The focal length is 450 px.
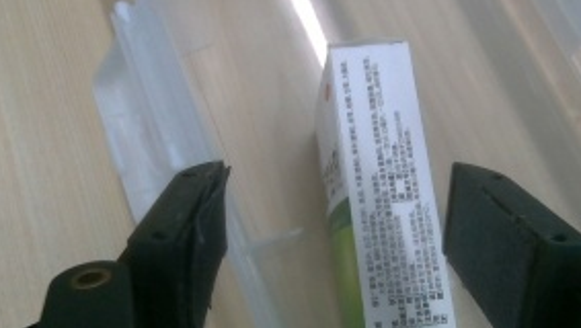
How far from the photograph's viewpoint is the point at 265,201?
9.19 inches

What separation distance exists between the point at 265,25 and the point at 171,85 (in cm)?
12.8

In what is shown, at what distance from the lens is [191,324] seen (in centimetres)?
7.5

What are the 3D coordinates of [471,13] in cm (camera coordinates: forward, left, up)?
(25.8, -10.5, 8.8)

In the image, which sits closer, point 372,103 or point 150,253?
point 150,253

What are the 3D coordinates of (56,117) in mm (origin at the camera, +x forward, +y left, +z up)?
(241, 126, 25)

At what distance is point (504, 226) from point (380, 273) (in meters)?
0.06

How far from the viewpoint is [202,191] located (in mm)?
87

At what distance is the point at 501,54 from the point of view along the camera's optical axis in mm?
253

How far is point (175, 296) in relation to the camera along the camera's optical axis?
0.07m

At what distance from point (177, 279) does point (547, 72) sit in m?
0.25

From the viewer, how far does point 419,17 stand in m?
0.26

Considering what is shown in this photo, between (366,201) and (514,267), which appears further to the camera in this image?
(366,201)

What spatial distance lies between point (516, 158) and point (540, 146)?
0.02 metres

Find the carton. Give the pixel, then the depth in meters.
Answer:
(384,257), 0.133 meters

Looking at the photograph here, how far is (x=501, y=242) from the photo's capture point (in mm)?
79

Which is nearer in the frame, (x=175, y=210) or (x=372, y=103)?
(x=175, y=210)

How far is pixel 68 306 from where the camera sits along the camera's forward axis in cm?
6.1
